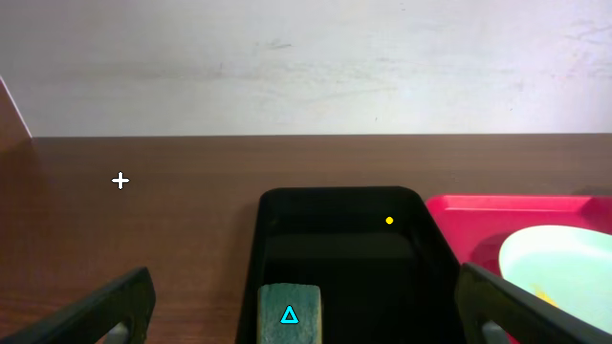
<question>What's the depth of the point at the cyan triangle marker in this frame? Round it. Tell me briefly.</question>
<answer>Close to 24 cm.</answer>
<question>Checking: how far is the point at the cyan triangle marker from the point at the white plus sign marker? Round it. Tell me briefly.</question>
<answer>About 38 cm.</answer>
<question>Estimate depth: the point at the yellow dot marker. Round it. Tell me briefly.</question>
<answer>Its depth is about 38 cm.</answer>
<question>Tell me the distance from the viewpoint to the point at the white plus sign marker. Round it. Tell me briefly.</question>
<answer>Maybe 48 cm.</answer>
